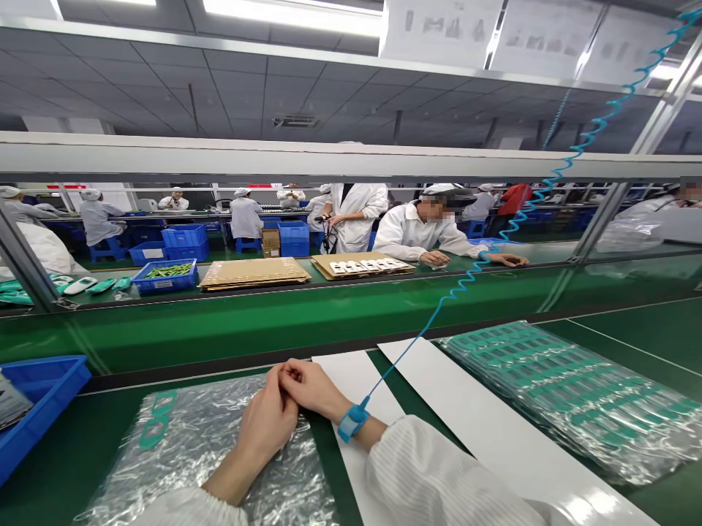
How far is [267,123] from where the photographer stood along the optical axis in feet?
12.70

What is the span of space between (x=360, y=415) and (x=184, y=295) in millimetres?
714

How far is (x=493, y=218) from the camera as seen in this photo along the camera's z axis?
20.830 feet

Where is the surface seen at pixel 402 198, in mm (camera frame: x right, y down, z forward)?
(999, -1737, 4834)

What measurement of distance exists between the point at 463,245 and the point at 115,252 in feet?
15.52

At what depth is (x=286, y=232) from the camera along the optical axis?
9.927ft

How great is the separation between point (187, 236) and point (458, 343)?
11.150ft

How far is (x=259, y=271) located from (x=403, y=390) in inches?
27.35

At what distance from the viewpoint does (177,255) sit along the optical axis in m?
2.87

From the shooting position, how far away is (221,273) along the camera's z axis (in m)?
0.82

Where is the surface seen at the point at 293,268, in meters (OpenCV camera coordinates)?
(-0.240, 0.032, 0.915)

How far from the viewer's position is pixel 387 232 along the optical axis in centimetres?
130.9

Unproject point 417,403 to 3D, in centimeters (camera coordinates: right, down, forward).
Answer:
(10.0, 29.6, 39.3)

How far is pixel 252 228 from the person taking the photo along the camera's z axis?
124.85 inches

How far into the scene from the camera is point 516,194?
530.3 cm

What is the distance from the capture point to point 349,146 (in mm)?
342
